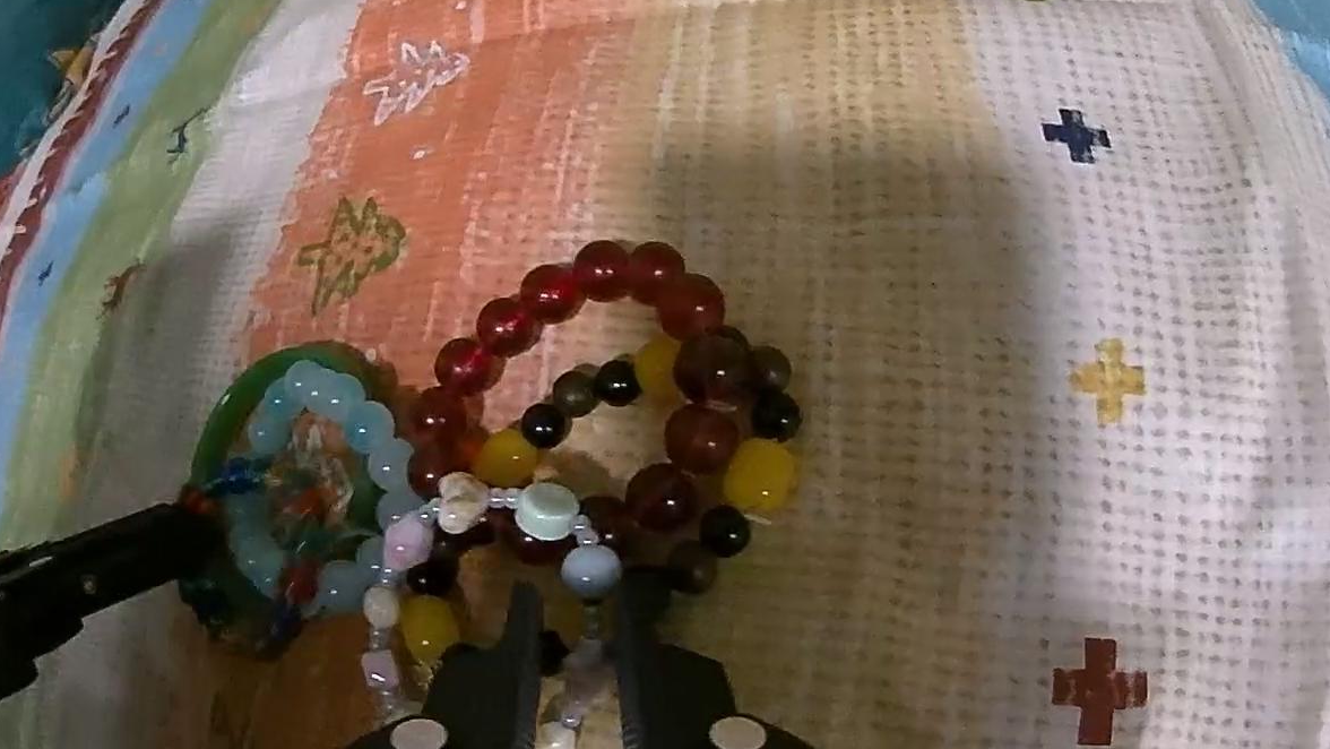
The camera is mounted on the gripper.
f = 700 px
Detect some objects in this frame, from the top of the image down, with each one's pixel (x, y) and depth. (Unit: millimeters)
1. red bead bracelet: [687, 304], 131 mm
2. light blue bead bracelet: [339, 397], 158 mm
3. pastel bead bracelet: [395, 600], 137 mm

